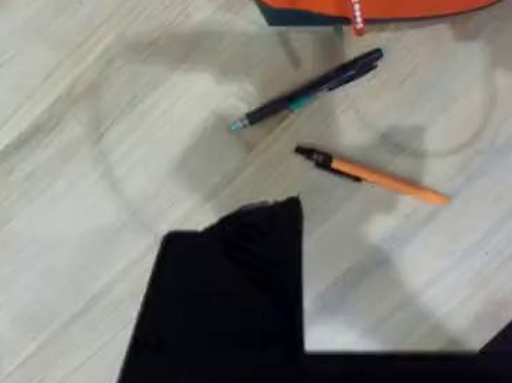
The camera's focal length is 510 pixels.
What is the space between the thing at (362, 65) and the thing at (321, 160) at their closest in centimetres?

3.1 cm

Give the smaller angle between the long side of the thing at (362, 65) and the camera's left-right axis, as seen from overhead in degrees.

27 deg

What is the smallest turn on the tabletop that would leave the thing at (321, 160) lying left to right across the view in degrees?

19 deg

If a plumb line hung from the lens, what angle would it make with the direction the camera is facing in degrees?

10 deg

